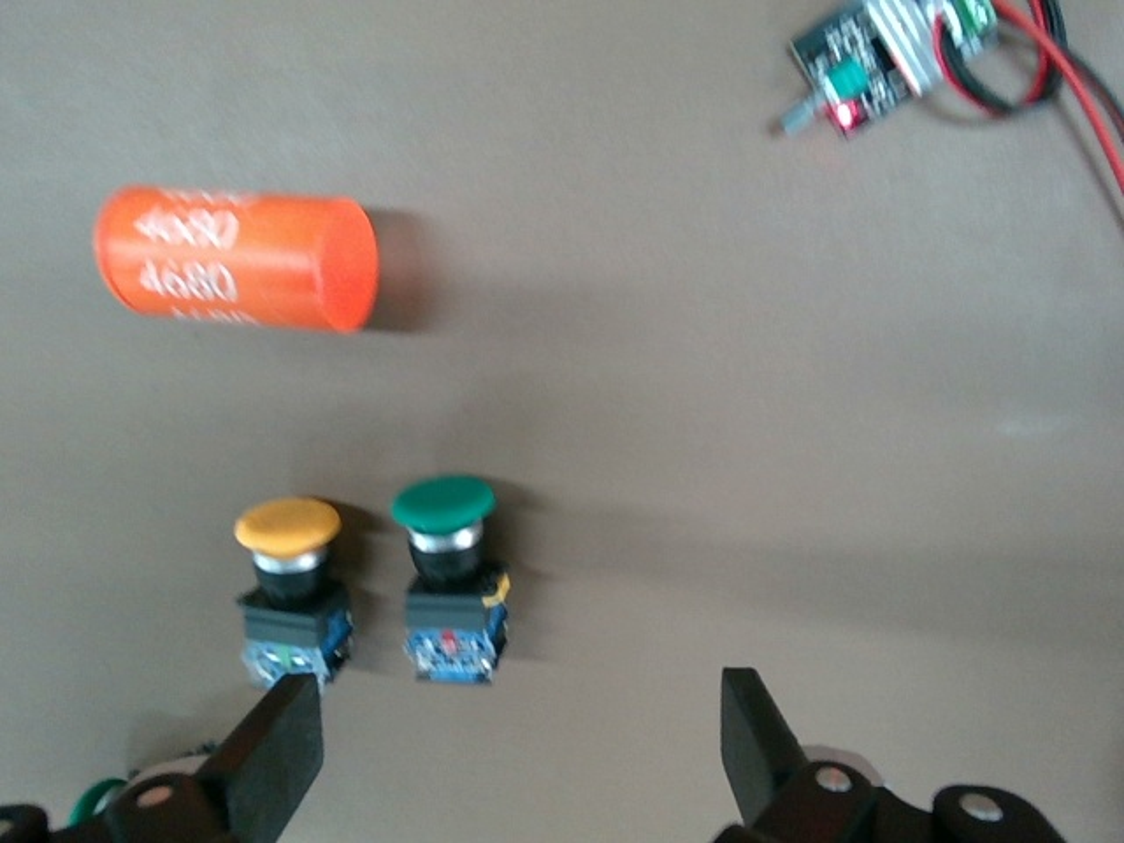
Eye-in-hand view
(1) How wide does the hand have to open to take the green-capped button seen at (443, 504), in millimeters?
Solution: About 38mm.
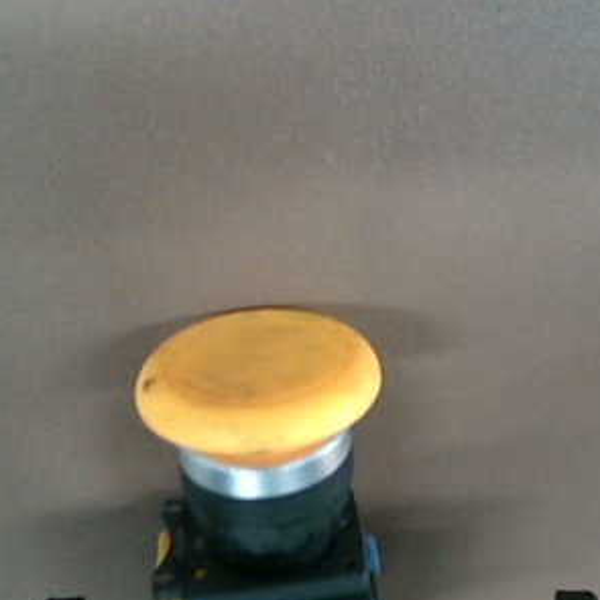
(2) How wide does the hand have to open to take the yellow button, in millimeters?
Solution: About 38mm.
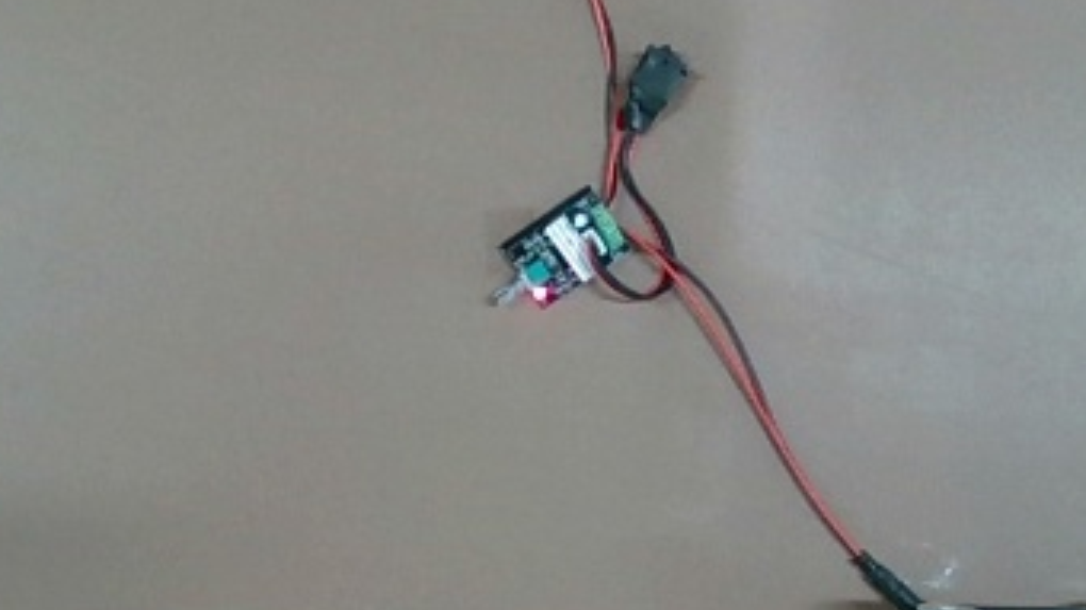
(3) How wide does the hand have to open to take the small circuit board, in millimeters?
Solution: About 35mm.
